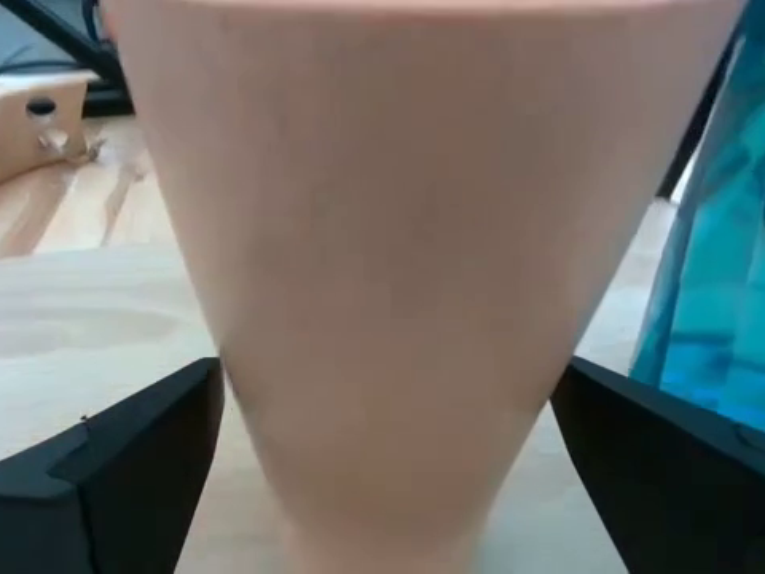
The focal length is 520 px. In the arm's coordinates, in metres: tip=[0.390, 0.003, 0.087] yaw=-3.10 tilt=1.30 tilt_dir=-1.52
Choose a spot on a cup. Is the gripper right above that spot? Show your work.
Cup: at (410, 145)
Spot straight below the gripper: (381, 517)
Error right in the picture ≈ -0.001 m
Error up in the picture ≈ -0.030 m (measured in the arm's xy plane; from this camera angle, the point appears above the landing spot)
Picture right, in the arm's axes = (cos(yaw), sin(yaw)) = (cos(-3.10), sin(-3.10)) = (-0.999, -0.042)
Picture up, in the arm's axes = (-sin(yaw), cos(yaw)) = (0.042, -0.999)
Move = error right × picture right + error up × picture up = -0.001 × (-0.999, -0.042) + (-0.030) × (0.042, -0.999) = (0.000, 0.030) m
Target = tip + move = (0.390, 0.003) + (0.000, 0.030) = (0.390, 0.033) m
Length of the move = √(0.000² + 0.030²) = 0.030 m
Lined up (within 0.02 m)? 0.030 ≥ 0.02, so no
